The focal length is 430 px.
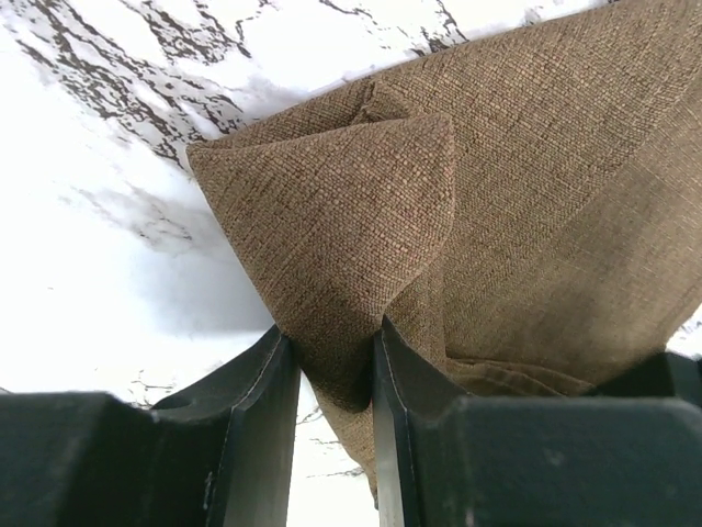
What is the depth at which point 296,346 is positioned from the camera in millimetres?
124

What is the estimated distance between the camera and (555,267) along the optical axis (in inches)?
6.79

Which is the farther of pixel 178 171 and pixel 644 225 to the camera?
pixel 644 225

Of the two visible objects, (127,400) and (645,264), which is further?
(645,264)

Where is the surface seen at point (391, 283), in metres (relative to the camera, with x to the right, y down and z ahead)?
(0.010, 0.004, 0.121)

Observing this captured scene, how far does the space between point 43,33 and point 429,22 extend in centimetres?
9.2

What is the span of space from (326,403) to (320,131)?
89 millimetres

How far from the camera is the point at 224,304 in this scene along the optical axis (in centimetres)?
13.9

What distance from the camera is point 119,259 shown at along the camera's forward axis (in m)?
0.12

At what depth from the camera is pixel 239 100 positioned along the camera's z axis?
0.362 ft

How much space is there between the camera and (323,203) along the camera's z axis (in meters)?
0.11

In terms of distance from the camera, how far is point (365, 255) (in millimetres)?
116

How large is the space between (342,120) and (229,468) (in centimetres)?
9.1

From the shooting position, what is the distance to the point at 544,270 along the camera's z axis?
171 millimetres

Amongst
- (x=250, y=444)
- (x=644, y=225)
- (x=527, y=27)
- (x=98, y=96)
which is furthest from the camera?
(x=644, y=225)

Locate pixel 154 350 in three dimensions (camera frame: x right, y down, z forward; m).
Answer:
(-0.065, 0.027, 0.139)

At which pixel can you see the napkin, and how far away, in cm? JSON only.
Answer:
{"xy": [528, 166], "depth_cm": 14.4}
